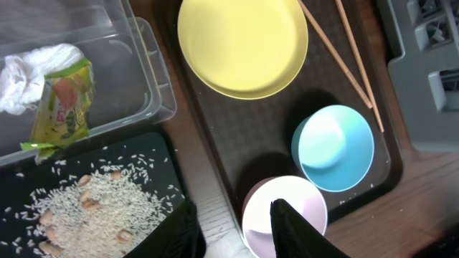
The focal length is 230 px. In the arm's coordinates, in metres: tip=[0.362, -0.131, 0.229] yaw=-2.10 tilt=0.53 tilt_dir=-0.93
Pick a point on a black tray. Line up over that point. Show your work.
Black tray: at (247, 127)
Where the gripper would land: (192, 157)
Error right in the image ≈ 0.079 m
Error up in the image ≈ 0.044 m
Image right, in the arm's axes = (cos(yaw), sin(yaw)) = (cos(-2.10), sin(-2.10)) = (-0.505, -0.863)
Image up, in the arm's axes = (-sin(yaw), cos(yaw)) = (0.863, -0.505)
Move = error right × image right + error up × image up = 0.079 × (-0.505, -0.863) + 0.044 × (0.863, -0.505) = (-0.002, -0.090) m
New position = tip + move = (0.362, -0.131) + (-0.002, -0.090) = (0.360, -0.221) m
Distance to move = √((-0.002)² + (-0.090)²) = 0.090 m
Lined up before the move (within 0.02 m)? 0.090 ≥ 0.02, so no
